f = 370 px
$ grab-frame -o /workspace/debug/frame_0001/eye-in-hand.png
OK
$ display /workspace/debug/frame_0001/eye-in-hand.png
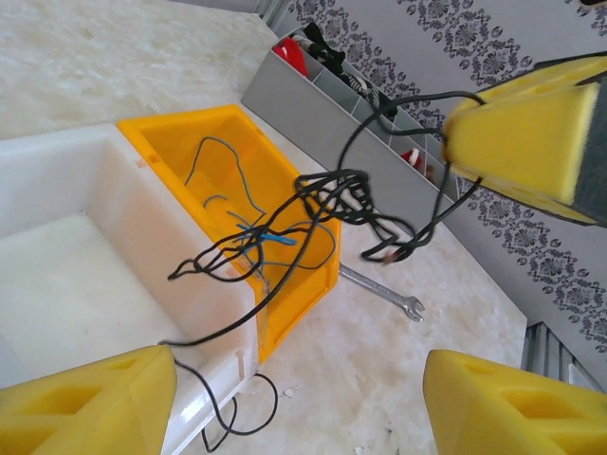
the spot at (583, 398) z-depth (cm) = 6.7
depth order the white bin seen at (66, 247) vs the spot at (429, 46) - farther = spot at (429, 46)
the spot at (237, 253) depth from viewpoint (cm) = 22.7
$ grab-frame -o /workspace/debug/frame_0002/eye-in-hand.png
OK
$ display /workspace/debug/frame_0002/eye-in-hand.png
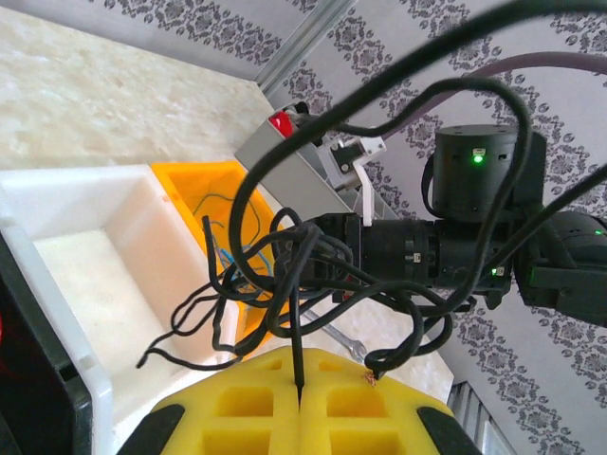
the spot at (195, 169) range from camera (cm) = 34.9
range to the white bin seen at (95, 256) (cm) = 31.2
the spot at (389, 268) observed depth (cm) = 28.0
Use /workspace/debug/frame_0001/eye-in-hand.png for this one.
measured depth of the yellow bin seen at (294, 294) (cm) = 29.1
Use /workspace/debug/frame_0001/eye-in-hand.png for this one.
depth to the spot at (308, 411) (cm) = 28.6
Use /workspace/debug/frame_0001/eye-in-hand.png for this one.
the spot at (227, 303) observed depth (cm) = 22.5
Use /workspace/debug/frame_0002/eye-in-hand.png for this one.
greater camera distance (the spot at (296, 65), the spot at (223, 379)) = spot at (296, 65)
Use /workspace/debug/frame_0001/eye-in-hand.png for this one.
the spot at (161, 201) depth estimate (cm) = 22.7
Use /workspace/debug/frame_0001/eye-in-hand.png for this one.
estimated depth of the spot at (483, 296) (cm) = 55.3
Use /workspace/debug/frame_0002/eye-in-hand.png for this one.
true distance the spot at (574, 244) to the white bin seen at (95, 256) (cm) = 35.9
